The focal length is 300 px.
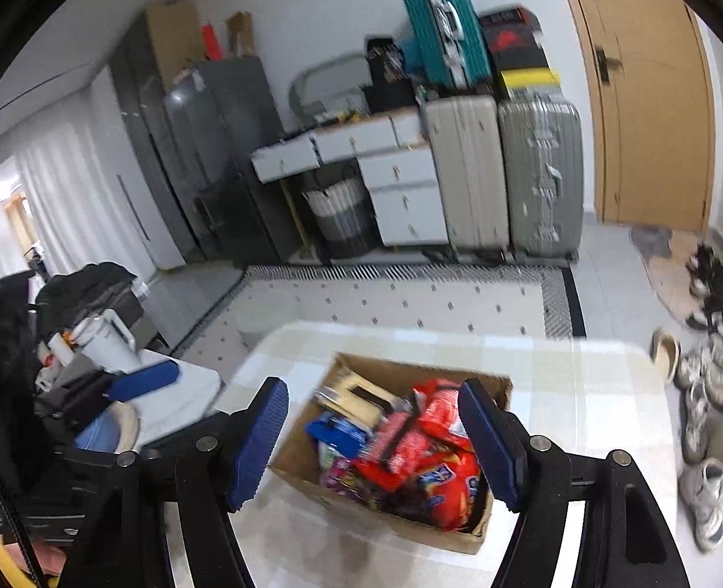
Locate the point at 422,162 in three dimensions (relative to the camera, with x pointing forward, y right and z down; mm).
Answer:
(1225, 262, -579)

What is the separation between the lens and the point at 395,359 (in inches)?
17.33

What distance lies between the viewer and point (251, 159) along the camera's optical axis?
163.9cm

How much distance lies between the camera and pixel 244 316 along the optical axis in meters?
1.214

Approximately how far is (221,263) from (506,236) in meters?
2.193

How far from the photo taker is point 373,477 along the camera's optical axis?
20.8 centimetres

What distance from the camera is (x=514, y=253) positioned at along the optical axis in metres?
1.279

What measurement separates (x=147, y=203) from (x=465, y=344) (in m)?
3.101

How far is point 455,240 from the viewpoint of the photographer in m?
1.398

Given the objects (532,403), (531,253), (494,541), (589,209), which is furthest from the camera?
(589,209)

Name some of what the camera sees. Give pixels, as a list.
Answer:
- box (310, 474)

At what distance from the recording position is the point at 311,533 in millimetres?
253

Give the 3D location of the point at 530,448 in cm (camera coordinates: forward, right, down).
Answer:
(6.6, 4.6, 4.2)

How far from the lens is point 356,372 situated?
335mm

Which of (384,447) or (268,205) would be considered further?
(268,205)

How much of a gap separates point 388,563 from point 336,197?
1.533 m

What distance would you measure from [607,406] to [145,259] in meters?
3.799

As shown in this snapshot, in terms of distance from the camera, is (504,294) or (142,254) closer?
(504,294)
